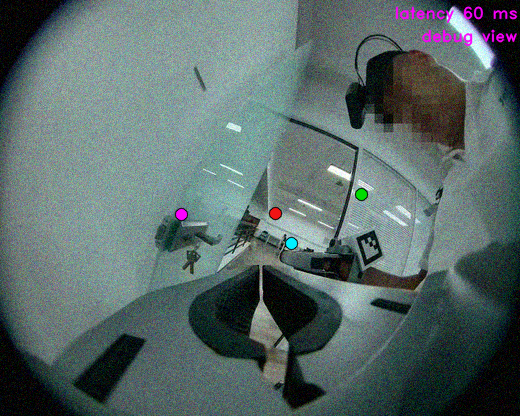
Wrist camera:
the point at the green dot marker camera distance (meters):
1.02
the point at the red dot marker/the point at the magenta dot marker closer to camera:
point at the magenta dot marker
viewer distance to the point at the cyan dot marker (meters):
5.04
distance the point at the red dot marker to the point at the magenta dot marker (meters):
5.07
